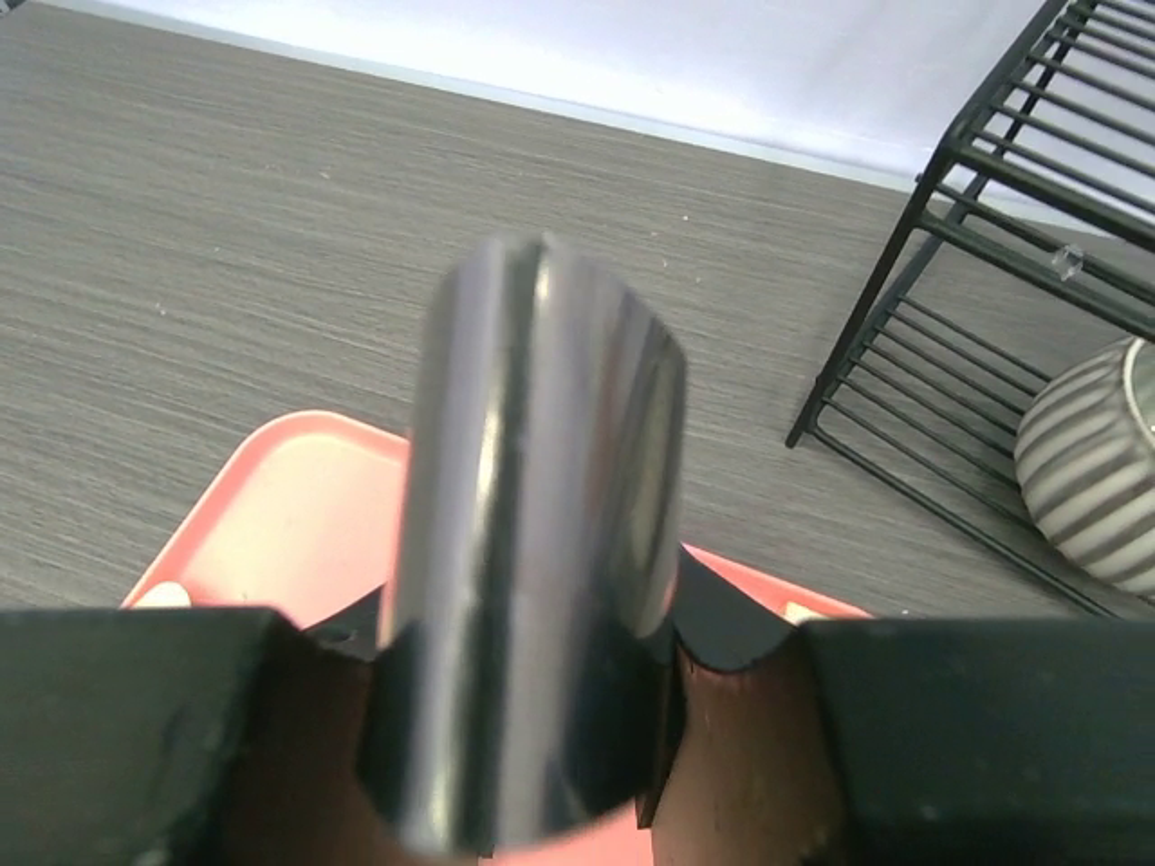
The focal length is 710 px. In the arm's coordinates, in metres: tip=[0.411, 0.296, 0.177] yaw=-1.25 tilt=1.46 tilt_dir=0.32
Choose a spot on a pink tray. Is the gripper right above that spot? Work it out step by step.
Pink tray: at (298, 509)
Spot straight below the gripper: (574, 695)
Error right in the picture ≈ -0.123 m
Error up in the picture ≈ 0.077 m
Picture right, in the arm's axes = (cos(yaw), sin(yaw)) = (cos(-1.25), sin(-1.25)) = (0.315, -0.949)
Picture up, in the arm's axes = (-sin(yaw), cos(yaw)) = (0.949, 0.315)
Move = error right × picture right + error up × picture up = -0.123 × (0.315, -0.949) + 0.077 × (0.949, 0.315) = (0.034, 0.141) m
Target = tip + move = (0.411, 0.296) + (0.034, 0.141) = (0.445, 0.437) m
Length of the move = √(0.034² + 0.141²) = 0.145 m
Lined up (within 0.02 m)? 0.145 ≥ 0.02, so no
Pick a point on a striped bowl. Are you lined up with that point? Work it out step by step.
Striped bowl: at (1085, 450)
Spot straight below the gripper: (574, 695)
Error right in the picture ≈ 0.184 m
Error up in the picture ≈ 0.068 m
Picture right, in the arm's axes = (cos(yaw), sin(yaw)) = (cos(-1.25), sin(-1.25)) = (0.315, -0.949)
Picture up, in the arm's axes = (-sin(yaw), cos(yaw)) = (0.949, 0.315)
Move = error right × picture right + error up × picture up = 0.184 × (0.315, -0.949) + 0.068 × (0.949, 0.315) = (0.122, -0.153) m
Target = tip + move = (0.411, 0.296) + (0.122, -0.153) = (0.533, 0.143) m
Length of the move = √(0.122² + (-0.153)²) = 0.196 m
Lined up (within 0.02 m)? 0.196 ≥ 0.02, so no
